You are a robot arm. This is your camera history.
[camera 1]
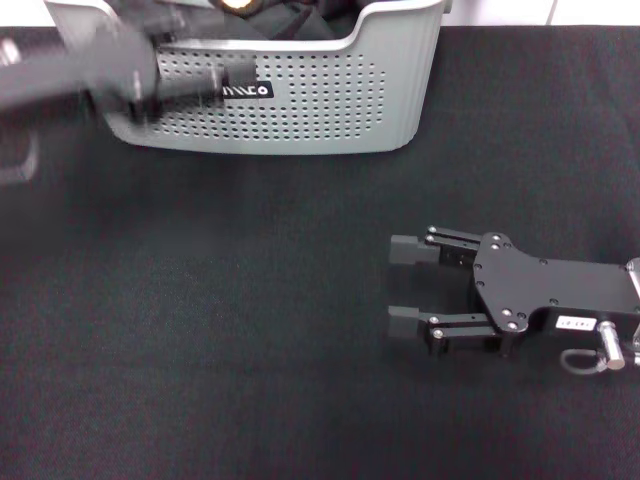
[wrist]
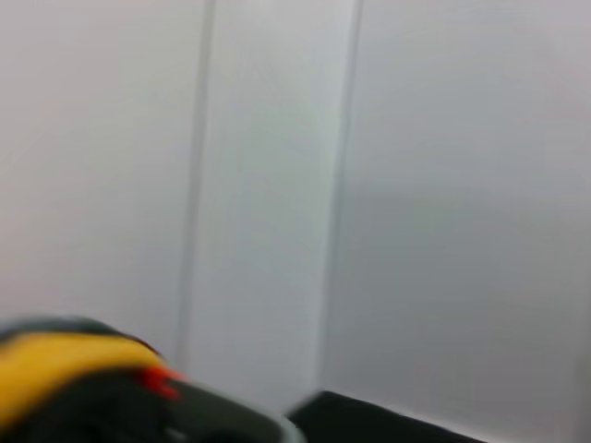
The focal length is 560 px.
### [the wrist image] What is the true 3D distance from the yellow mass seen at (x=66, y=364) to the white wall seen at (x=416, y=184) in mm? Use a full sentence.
The straight-line distance between the yellow mass seen at (x=66, y=364) and the white wall seen at (x=416, y=184) is 600 mm.

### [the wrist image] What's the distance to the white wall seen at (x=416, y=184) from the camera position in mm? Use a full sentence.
The camera sees the white wall seen at (x=416, y=184) at a depth of 853 mm.

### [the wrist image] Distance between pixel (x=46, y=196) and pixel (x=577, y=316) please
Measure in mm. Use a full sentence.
The real-world distance between pixel (x=46, y=196) and pixel (x=577, y=316) is approximately 712 mm.

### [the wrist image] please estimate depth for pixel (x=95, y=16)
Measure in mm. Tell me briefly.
The depth of pixel (x=95, y=16) is 509 mm.

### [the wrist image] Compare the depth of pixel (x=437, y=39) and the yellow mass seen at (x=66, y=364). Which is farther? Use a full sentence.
Looking at pixel (x=437, y=39) and the yellow mass seen at (x=66, y=364), the one further back is pixel (x=437, y=39).

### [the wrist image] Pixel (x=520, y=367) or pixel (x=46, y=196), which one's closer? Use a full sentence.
Comparing pixel (x=46, y=196) and pixel (x=520, y=367), the smaller distance from the camera belongs to pixel (x=46, y=196).

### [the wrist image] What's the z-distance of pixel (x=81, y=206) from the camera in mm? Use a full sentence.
The estimated depth of pixel (x=81, y=206) from the camera is 526 mm.

